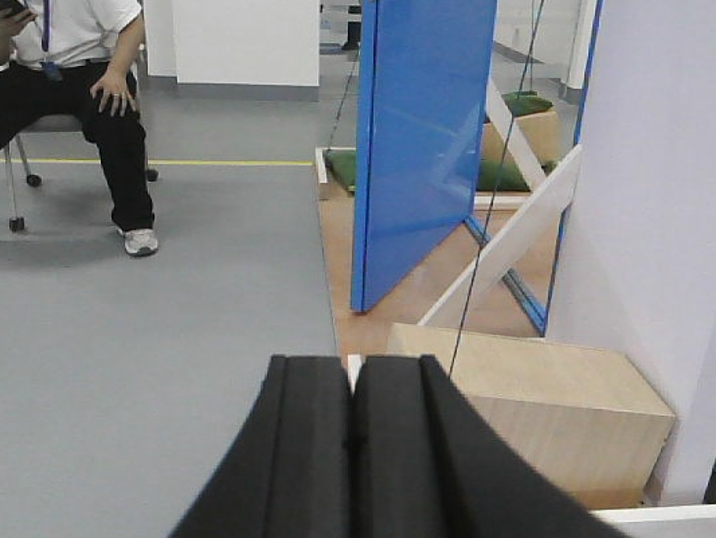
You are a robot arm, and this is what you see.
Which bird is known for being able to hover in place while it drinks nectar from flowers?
The hummingbird is known for hovering while it drinks nectar.
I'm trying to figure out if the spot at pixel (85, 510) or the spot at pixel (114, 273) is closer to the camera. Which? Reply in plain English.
Of the two, the spot at pixel (85, 510) and the spot at pixel (114, 273), the one nearest the camera is the spot at pixel (85, 510).
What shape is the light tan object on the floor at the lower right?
It is a rectangular block with flat sides.
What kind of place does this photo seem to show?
It shows an indoor space with a smooth grey floor and white walls or panels.
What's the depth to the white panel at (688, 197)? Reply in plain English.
From the viewpoint of this photo, the white panel at (688, 197) is 1.16 m away.
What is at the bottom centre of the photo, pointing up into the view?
It is a pair of dark gripper fingers, side by side.
